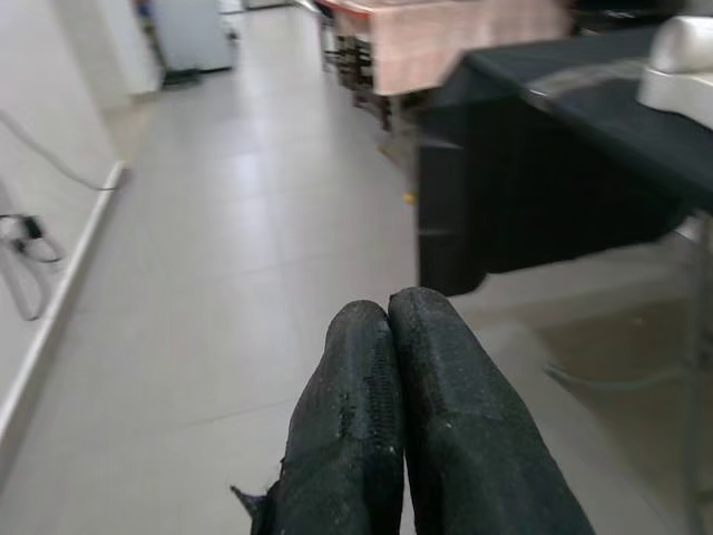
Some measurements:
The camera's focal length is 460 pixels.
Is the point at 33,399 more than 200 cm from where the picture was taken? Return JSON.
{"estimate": false}
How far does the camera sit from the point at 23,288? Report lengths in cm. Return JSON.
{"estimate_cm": 107.0}
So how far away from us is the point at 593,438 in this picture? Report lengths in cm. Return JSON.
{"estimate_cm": 82.4}
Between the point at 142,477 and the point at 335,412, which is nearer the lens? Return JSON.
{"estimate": "point at 335,412"}
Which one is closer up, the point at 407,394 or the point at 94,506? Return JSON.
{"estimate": "point at 407,394"}
